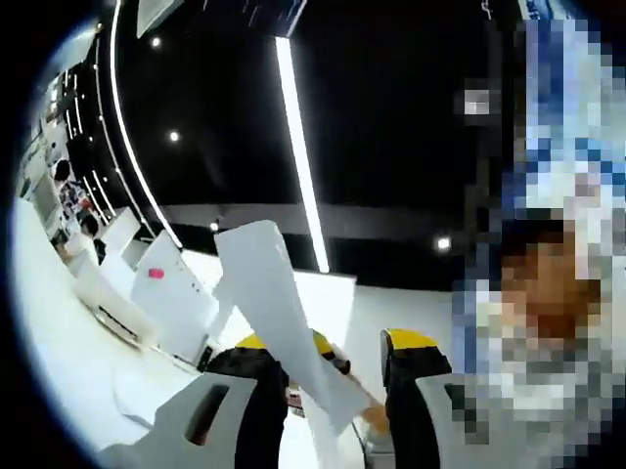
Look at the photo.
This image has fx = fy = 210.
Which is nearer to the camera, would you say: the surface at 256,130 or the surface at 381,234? the surface at 256,130
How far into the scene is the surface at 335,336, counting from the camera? approx. 227 centimeters
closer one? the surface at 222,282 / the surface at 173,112 the surface at 173,112
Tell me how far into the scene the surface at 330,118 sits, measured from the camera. approx. 177 centimeters
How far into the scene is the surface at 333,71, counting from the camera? approx. 144 centimeters
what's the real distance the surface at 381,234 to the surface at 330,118 approx. 150 centimeters
